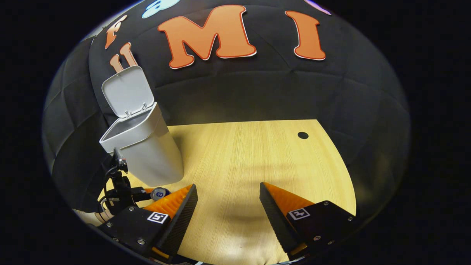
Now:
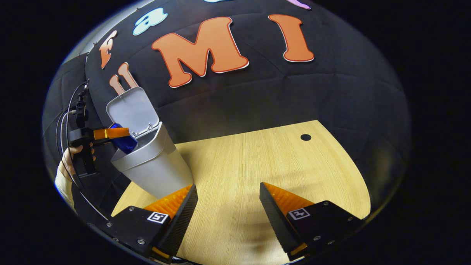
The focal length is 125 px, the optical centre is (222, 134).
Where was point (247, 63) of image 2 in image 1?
[255, 52]
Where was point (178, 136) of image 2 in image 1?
[172, 118]
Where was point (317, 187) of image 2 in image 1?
[308, 186]
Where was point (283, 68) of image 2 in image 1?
[291, 63]
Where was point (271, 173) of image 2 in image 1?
[263, 167]
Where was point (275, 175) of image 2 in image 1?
[267, 170]
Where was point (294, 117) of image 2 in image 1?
[294, 113]
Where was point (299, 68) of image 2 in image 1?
[308, 65]
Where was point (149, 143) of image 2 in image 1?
[141, 124]
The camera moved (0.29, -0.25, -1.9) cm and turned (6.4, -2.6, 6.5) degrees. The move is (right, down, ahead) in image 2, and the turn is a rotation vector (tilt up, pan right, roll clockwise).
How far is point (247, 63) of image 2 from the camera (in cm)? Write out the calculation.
In image 1: (255, 52)
Lens distortion: too large to triangulate
Depth by eye ≈ 41.1 cm
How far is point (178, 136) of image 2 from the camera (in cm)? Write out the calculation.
In image 1: (172, 118)
Lens distortion: small
With the camera's turn undone = (172, 118) rotated by (-6.4, 2.6, -6.5) degrees = (178, 137)
Parallax in y = 137 − 136 = 1 px, too small to triangulate
Depth by eye ≈ 70.4 cm
